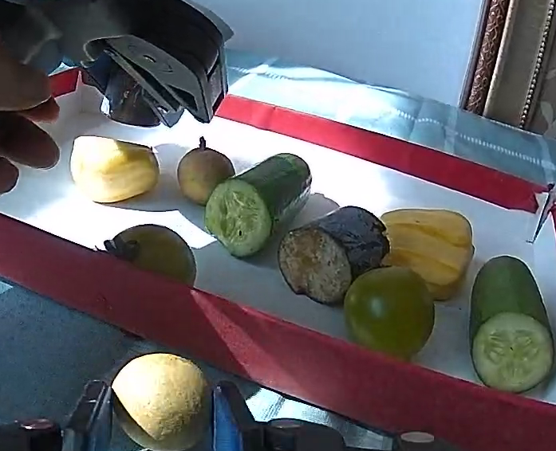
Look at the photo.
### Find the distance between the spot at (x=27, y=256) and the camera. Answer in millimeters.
about 206 millimeters

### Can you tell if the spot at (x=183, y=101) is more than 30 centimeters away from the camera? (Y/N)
N

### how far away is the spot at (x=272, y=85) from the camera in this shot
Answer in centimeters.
about 50.2 centimeters

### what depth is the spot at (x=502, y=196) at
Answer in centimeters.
about 33.3 centimeters

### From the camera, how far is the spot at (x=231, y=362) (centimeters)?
about 19.9 centimeters

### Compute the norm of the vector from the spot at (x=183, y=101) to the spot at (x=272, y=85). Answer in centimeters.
about 27.6 centimeters

